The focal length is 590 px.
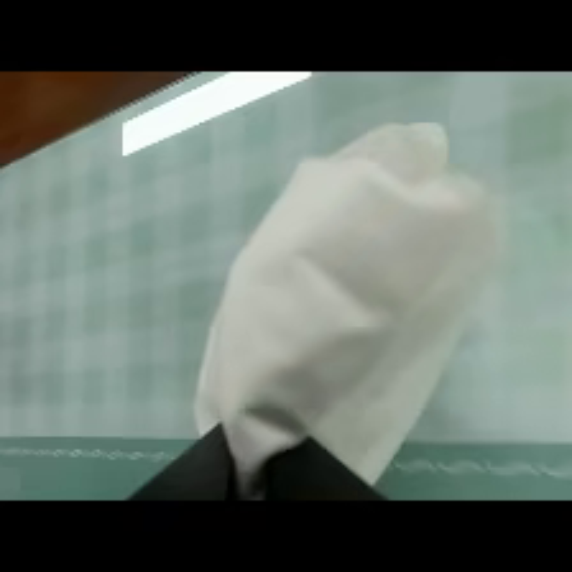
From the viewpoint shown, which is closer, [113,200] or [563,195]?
[563,195]

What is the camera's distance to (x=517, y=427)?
1.289 feet

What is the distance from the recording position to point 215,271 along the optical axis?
0.574 meters

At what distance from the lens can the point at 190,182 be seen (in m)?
0.606

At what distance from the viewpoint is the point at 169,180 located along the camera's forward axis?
62.7 centimetres

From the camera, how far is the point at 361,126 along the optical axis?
478 mm

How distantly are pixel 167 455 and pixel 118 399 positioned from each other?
96 mm

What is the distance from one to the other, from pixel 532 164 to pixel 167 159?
0.369 m

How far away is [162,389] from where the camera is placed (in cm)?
60.9

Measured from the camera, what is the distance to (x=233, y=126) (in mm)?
570

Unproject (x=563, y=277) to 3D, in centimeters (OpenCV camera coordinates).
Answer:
(20.3, -2.6, 37.9)

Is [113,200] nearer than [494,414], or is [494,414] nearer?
[494,414]

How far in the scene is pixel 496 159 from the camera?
16.07 inches

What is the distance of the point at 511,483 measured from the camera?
39.4 centimetres

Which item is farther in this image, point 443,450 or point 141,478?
point 141,478

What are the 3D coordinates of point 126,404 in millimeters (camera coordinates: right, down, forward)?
(-134, 95, 641)

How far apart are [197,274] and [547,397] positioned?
33.7 cm

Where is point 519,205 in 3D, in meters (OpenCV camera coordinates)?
(0.184, -0.076, 0.398)

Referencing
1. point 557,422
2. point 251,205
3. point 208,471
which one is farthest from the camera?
point 251,205

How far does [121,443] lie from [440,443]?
1.165 ft

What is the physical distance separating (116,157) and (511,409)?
505 mm

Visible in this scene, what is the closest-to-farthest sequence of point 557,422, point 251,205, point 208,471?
1. point 208,471
2. point 557,422
3. point 251,205

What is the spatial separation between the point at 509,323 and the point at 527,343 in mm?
18
